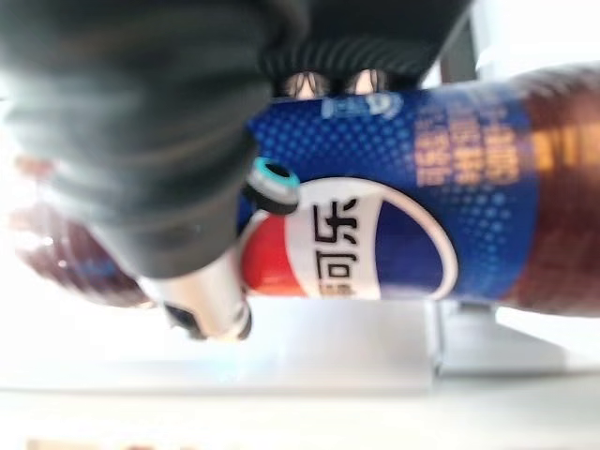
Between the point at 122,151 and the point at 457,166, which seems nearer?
the point at 122,151

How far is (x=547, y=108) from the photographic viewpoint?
2.53 inches

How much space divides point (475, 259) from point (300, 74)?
0.219 feet

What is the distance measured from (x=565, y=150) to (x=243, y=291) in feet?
0.269

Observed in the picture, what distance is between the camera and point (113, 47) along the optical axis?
35mm

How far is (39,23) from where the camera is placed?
0.033m

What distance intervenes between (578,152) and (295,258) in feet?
0.214

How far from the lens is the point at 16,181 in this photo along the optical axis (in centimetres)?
8.2

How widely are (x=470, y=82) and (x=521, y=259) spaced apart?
46 mm

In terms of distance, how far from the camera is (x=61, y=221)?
81 millimetres

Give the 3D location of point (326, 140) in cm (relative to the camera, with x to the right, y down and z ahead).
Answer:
(1.0, -2.5, 7.4)

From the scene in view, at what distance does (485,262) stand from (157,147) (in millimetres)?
74

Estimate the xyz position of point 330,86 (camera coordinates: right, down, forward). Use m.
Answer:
(0.012, -0.042, 0.082)

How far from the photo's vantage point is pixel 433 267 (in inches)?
2.92

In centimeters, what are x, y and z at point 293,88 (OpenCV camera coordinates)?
(0.2, -4.4, 8.6)

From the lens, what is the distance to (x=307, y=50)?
6.7 cm

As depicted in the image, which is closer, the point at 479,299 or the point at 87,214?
the point at 87,214

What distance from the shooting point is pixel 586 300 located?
0.243 ft

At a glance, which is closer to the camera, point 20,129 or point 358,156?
point 20,129

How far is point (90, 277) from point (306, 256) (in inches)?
2.44

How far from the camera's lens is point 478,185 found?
0.066m
